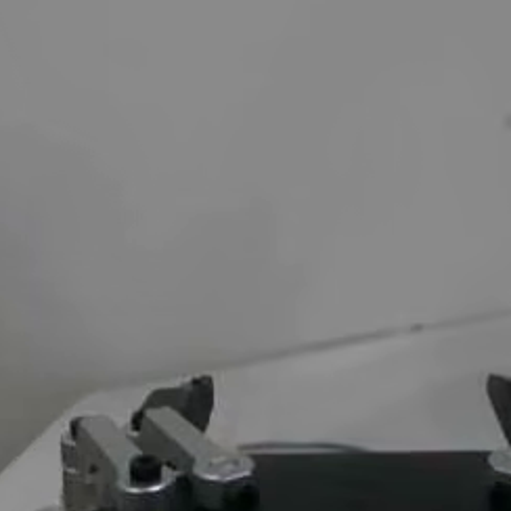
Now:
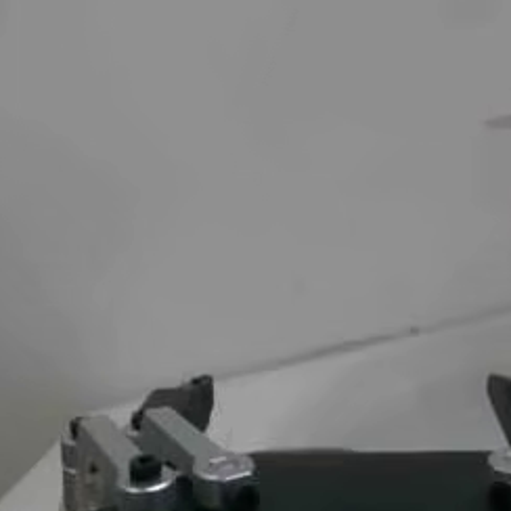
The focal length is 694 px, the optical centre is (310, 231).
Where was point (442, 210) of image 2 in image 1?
[452, 208]
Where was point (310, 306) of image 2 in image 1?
[313, 299]
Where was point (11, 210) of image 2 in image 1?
[15, 187]
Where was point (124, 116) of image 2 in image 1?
[134, 97]
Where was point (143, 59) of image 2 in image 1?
[156, 40]
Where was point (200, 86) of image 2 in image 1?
[212, 71]
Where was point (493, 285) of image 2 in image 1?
[498, 287]
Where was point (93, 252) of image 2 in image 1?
[96, 233]
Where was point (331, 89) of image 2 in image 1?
[346, 80]
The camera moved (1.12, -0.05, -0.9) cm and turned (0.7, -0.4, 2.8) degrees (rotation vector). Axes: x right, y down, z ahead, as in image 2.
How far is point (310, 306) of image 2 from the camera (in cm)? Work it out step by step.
Match in image 1: (313, 299)
Lens distortion: small
Corrected for the turn = (313, 299) rotated by (-0.7, 0.4, -2.8) degrees = (321, 307)
Parallax in x = 321 - 310 = 11 px
Pixels from centre = 321 - 310 = 11 px
Depth = (focal length * move right - pixels from centre * move ahead) / parallax = (694 * 1.12 - 11 * (-0.9)) / 11 = (777.28 - (-9.9)) / 11 = 787.18 / 11 = 71.6 cm
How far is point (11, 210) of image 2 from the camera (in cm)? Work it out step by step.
Match in image 1: (15, 187)
Lens distortion: small
Corrected for the turn = (15, 187) rotated by (-0.7, 0.4, -2.8) degrees = (19, 210)
Parallax in x = 19 - 11 = 8 px, too small to triangulate
Estimated depth ~ 71.9 cm
